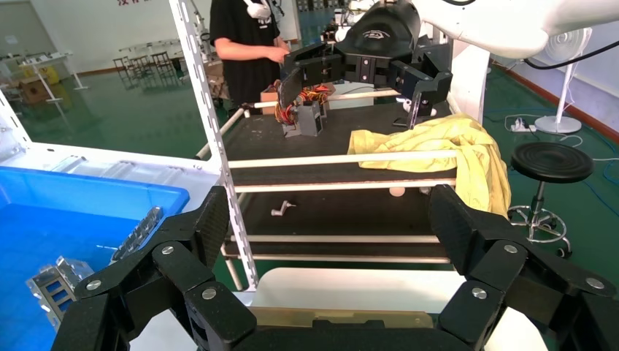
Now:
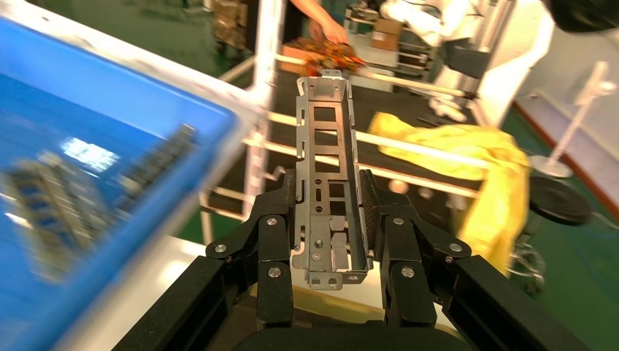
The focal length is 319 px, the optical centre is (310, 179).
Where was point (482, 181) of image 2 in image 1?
[456, 168]
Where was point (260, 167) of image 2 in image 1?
[238, 213]
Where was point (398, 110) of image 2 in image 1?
[373, 122]
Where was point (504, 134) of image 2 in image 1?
[466, 120]
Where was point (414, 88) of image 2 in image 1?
[386, 96]
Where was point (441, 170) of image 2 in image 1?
[417, 169]
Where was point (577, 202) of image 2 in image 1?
[576, 158]
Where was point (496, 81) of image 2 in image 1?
[465, 65]
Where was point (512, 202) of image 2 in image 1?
[489, 180]
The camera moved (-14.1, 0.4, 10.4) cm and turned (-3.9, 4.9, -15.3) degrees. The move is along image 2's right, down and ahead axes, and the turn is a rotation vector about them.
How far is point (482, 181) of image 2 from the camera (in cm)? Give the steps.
In image 1: (456, 168)
Lens distortion: small
Without the rotation = (456, 168) rotated by (3.9, -4.9, 15.3) degrees = (425, 181)
Disparity in x = 425 − 482 = -57 px
Pixels from centre = 425 − 310 = 115 px
Depth = (focal length × move right − pixels from centre × move ahead) ÷ disparity = (319 × (-14.1) − 115 × 10.4) ÷ (-57) = (-4497.9 − 1196) ÷ (-57) = -5693.9 ÷ (-57) = 99.9 cm
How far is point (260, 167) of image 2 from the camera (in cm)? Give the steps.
In image 1: (238, 213)
Lens distortion: small
Without the rotation = (238, 213) rotated by (3.9, -4.9, 15.3) degrees = (206, 168)
Disparity in x = 206 − 260 = -54 px
Pixels from centre = 206 − 310 = -104 px
Depth = (focal length × move right − pixels from centre × move ahead) ÷ disparity = (319 × (-14.1) − (-104) × 10.4) ÷ (-54) = (-4497.9 − (-1081.6)) ÷ (-54) = -3416.3 ÷ (-54) = 63.3 cm
